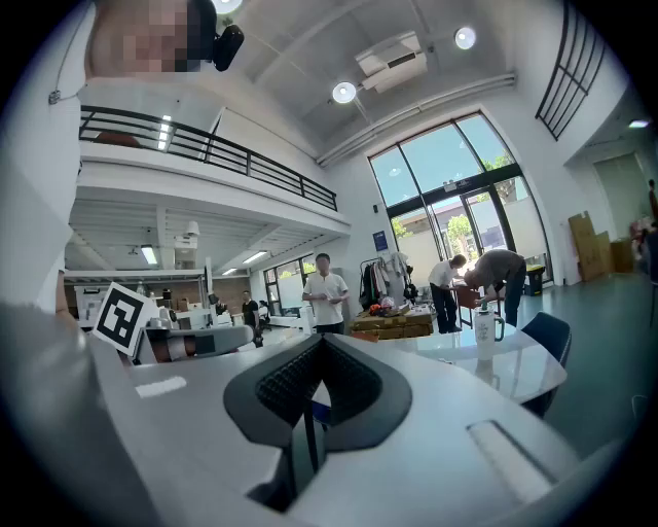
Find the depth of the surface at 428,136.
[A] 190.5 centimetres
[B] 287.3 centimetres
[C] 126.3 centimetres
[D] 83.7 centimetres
[B] 287.3 centimetres
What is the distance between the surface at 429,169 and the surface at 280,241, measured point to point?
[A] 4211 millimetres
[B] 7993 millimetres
[A] 4211 millimetres
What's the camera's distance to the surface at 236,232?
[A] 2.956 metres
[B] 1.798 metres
[A] 2.956 metres
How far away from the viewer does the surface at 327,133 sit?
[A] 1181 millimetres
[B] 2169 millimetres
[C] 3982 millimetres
[C] 3982 millimetres
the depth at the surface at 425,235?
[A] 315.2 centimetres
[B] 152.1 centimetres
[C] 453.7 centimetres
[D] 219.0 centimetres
[A] 315.2 centimetres
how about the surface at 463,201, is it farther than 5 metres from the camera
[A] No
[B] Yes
[A] No
